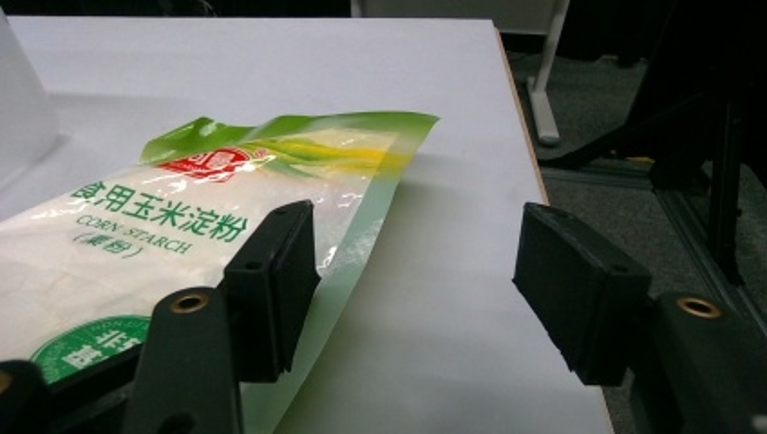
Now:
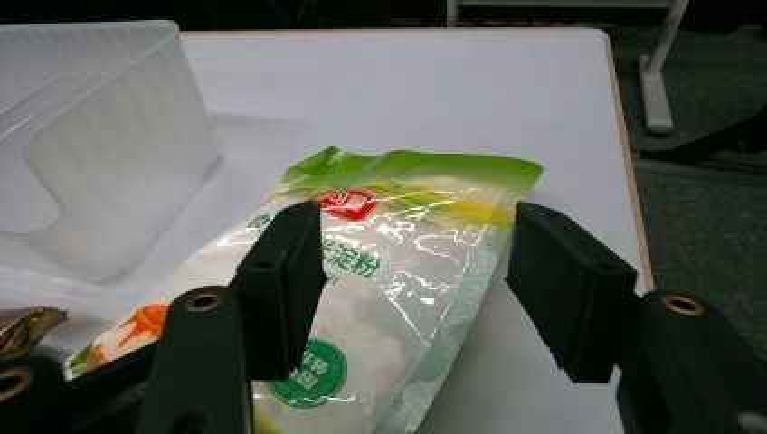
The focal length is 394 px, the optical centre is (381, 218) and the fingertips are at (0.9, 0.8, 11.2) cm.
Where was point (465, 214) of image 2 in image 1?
[352, 161]
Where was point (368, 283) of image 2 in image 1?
[229, 247]
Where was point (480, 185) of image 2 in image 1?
[369, 133]
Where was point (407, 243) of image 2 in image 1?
[282, 198]
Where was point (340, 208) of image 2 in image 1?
[201, 168]
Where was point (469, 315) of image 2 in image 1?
[351, 275]
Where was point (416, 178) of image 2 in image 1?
[298, 133]
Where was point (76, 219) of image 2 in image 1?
out of view
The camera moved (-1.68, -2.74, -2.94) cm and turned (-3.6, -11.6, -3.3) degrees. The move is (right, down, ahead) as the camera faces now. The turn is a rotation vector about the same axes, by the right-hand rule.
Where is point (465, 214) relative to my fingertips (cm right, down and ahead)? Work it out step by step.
Match in image 1: (352, 161)
Lens distortion: small
Without the rotation = (352, 161) rotated by (3.6, 11.6, 3.3) degrees = (436, 136)
Disparity in y = 136 − 214 = -78 px
Pixels from centre = 136 − 218 = -82 px
Depth = (focal length × move down − pixels from centre × move ahead) ÷ disparity = (394 × (-2.74) − (-82) × (-2.94)) ÷ (-78) = (-1079.56 − 241.08) ÷ (-78) = -1320.64 ÷ (-78) = 16.9 cm
Right of the camera = (x − centre x) × depth ÷ focal length = (465 − 381) × 16.9 ÷ 394 = 3.6 cm
Down from the camera = (y − centre y) × depth ÷ focal length = (214 − 218) × 16.9 ÷ 394 = -0.2 cm
Offset = (right, down, depth) − fingertips = (3.6, -0.2, 16.9) − (0.9, 0.8, 11.2) = (2.7, -1.0, 5.7) cm
Between the fingers? no
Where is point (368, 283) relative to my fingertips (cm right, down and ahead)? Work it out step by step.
Match in image 1: (229, 247)
Lens distortion: small
Without the rotation = (229, 247) rotated by (3.6, 11.6, 3.3) degrees = (315, 215)
Disparity in y = 215 − 283 = -68 px
Pixels from centre = 215 − 218 = -3 px
Depth = (focal length × move down − pixels from centre × move ahead) ÷ disparity = (394 × (-2.74) − (-3) × (-2.94)) ÷ (-68) = (-1079.56 − 8.82) ÷ (-68) = -1088.38 ÷ (-68) = 16.0 cm
Right of the camera = (x − centre x) × depth ÷ focal length = (368 − 381) × 16.0 ÷ 394 = -0.5 cm
Down from the camera = (y − centre y) × depth ÷ focal length = (283 − 218) × 16.0 ÷ 394 = 2.6 cm
Offset = (right, down, depth) − fingertips = (-0.5, 2.6, 16.0) − (0.9, 0.8, 11.2) = (-1.4, 1.8, 4.8) cm
Between the fingers? no
